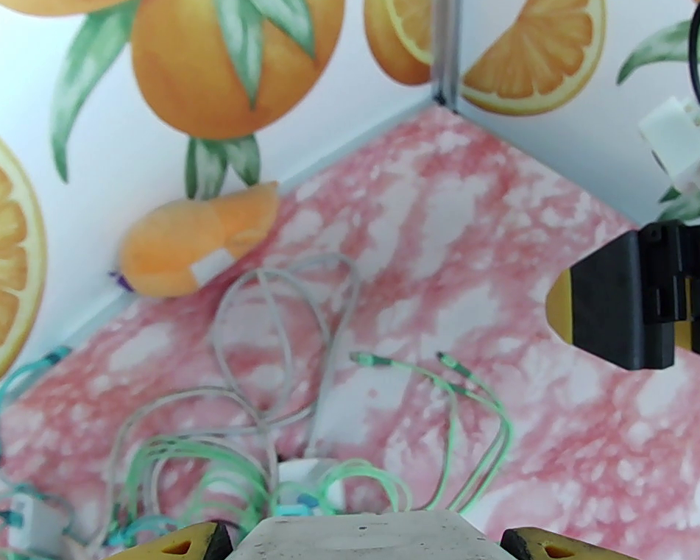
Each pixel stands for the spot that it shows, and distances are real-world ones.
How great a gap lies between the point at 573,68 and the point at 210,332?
1.794 ft

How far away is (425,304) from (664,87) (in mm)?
392

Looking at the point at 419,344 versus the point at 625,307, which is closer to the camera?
the point at 625,307

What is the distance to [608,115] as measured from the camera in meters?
0.556

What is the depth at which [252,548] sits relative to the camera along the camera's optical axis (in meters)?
0.076

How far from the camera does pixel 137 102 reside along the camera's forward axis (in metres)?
0.440

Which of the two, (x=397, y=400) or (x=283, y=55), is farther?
(x=283, y=55)

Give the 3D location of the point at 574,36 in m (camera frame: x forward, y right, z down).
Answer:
(0.519, 0.277, -0.312)

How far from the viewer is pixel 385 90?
67.8cm

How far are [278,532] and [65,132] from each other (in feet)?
1.485

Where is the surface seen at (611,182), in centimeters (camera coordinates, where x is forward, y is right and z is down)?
(62.1, 36.6, -14.2)

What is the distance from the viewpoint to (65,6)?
324 millimetres

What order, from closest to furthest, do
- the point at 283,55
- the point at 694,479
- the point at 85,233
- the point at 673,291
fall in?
the point at 673,291
the point at 694,479
the point at 85,233
the point at 283,55

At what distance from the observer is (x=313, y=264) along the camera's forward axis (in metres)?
0.543

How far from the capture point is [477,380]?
0.443 m

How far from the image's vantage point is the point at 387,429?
0.425 meters

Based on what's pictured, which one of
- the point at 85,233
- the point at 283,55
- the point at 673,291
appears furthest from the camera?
the point at 283,55

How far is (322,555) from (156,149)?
500 millimetres

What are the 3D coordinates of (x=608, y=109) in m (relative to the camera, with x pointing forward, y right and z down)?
(0.551, 0.331, -0.227)

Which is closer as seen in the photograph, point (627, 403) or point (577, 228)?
point (627, 403)

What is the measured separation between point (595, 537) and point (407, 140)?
0.537m

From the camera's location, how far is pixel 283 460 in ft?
1.361

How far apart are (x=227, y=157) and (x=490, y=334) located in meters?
0.357
